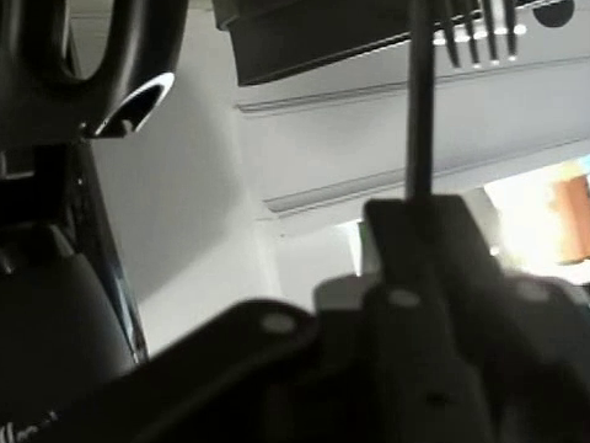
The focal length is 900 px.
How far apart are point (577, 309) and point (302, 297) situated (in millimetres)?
539

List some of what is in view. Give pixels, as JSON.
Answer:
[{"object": "black measuring spoon", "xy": [420, 87]}]

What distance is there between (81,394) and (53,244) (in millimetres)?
49

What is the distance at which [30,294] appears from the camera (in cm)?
27.4

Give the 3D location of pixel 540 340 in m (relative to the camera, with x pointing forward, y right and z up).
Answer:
(0.117, 0.031, -0.015)

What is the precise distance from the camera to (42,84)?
10.72 inches

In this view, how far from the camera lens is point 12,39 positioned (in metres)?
0.27

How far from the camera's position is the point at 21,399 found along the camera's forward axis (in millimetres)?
259

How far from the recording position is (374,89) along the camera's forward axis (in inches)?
28.39

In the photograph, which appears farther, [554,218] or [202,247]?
[554,218]

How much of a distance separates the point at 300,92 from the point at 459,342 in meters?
0.56

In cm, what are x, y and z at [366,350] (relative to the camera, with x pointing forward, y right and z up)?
(12.2, 0.9, -1.7)

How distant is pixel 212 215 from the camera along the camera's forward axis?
0.61 metres

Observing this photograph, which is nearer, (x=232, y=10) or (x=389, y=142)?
(x=232, y=10)

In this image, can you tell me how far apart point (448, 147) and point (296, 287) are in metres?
0.21

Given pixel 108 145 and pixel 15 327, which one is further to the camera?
pixel 108 145

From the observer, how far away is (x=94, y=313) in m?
0.29

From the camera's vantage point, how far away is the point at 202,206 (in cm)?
60.5
